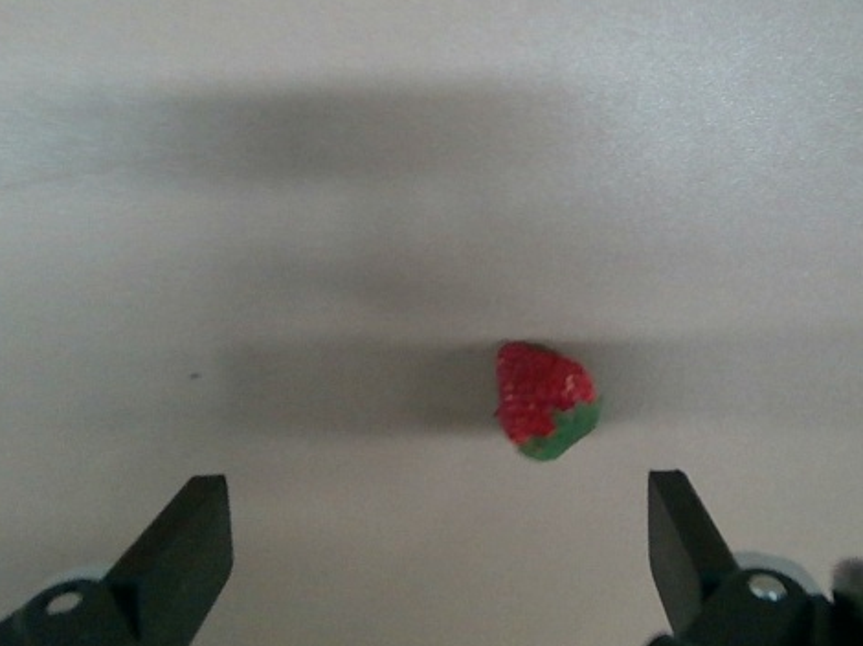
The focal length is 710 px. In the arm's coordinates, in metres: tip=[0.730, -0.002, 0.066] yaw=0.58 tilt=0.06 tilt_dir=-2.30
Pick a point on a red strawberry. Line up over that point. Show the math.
Red strawberry: at (549, 402)
Spot straight below the gripper: (465, 373)
Offset right in the picture ≈ 0.027 m
Offset up in the picture ≈ 0.000 m
Picture right, in the arm's axes = (cos(yaw), sin(yaw)) = (cos(0.58), sin(0.58)) = (0.836, 0.548)
Picture up, in the arm's axes = (-sin(yaw), cos(yaw)) = (-0.548, 0.836)
Move = offset right × picture right + offset up × picture up = 0.027 × (0.836, 0.548) + 0.000 × (-0.548, 0.836) = (0.023, 0.015) m
Target = tip + move = (0.730, -0.002) + (0.023, 0.015) = (0.753, 0.013) m
Length of the move = √(0.023² + 0.015²) = 0.027 m
Lined up before the move (within 0.02 m)? 0.027 ≥ 0.02, so no
